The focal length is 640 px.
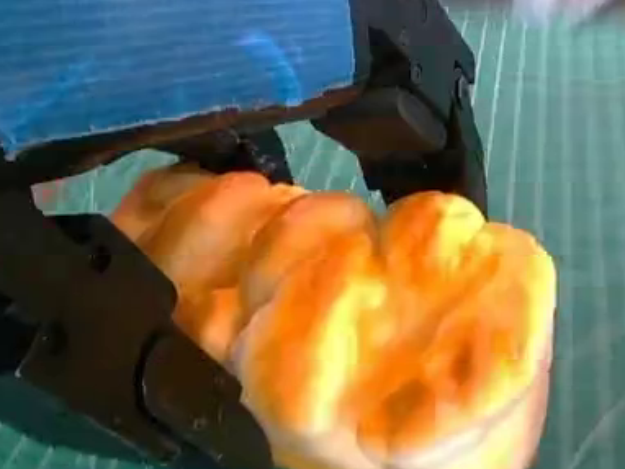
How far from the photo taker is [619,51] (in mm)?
256

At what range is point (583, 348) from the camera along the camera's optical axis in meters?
0.168

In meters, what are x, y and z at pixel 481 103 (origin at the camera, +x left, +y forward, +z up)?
(-0.067, 0.246, 0.051)

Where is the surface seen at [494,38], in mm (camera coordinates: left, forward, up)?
(-81, 277, 87)

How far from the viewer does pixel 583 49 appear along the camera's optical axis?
26.1 centimetres

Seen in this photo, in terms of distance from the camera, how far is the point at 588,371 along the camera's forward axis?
0.163m

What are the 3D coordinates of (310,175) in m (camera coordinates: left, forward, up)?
(0.001, 0.233, 0.022)

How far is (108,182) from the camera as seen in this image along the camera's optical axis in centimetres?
24.4

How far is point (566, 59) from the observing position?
0.257 metres

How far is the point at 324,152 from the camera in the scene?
24.1cm

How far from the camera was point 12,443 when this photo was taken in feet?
0.584

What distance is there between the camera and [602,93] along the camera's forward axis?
0.239 meters

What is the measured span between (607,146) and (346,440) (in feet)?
0.535
